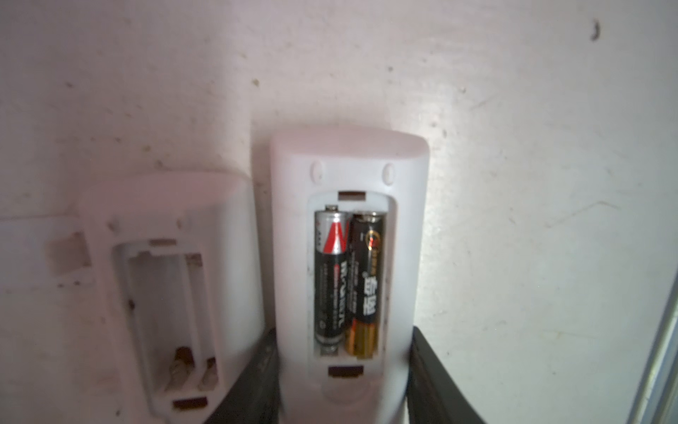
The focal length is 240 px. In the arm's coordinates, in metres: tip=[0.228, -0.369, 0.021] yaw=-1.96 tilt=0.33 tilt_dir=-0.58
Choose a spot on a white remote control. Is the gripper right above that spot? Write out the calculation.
White remote control: pixel (349, 165)
Where the gripper would land: (339, 345)
Error right in the picture ≈ 0.001 m
Error up in the picture ≈ 0.065 m
Picture right, in the arm's axes = (cos(yaw), sin(yaw)) = (cos(-1.96), sin(-1.96)) = (-0.379, -0.925)
Picture up, in the arm's axes = (-sin(yaw), cos(yaw)) = (0.925, -0.379)
Move = error right * picture right + error up * picture up = 0.001 * (-0.379, -0.925) + 0.065 * (0.925, -0.379) = (0.060, -0.026) m
Target = tip + move = (0.228, -0.369) + (0.060, -0.026) = (0.288, -0.395) m
Distance to move = sqrt(0.060^2 + (-0.026)^2) = 0.065 m
Lined up (within 0.02 m)? 0.065 >= 0.02, so no
